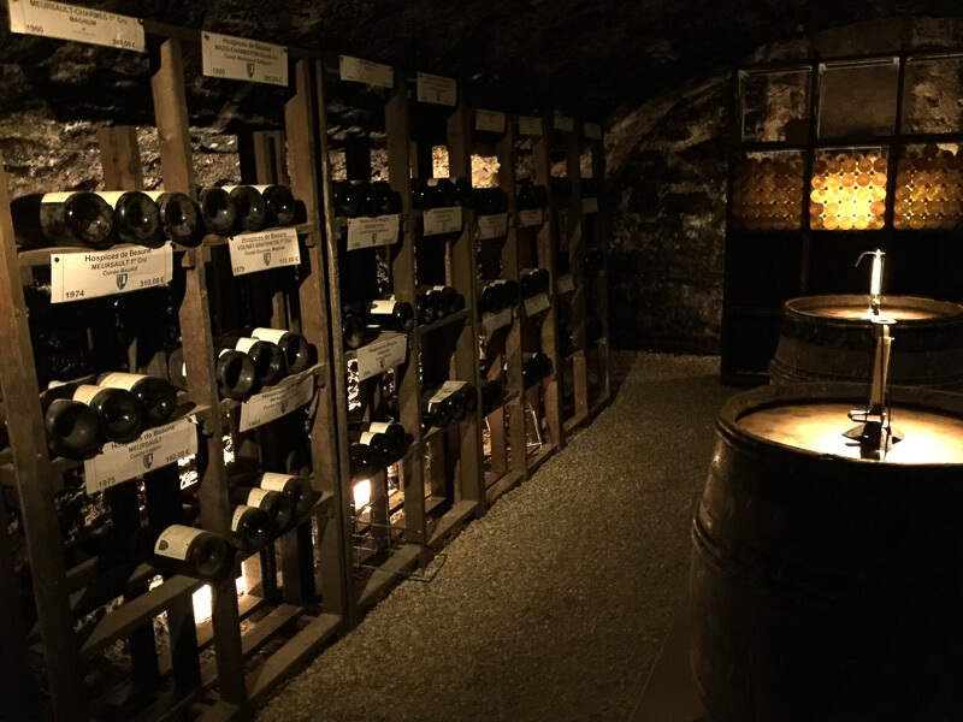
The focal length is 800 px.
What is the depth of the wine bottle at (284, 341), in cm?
235.9
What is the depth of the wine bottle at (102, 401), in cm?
179.5
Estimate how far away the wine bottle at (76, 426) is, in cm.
172.1
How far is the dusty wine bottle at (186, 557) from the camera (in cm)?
203.9
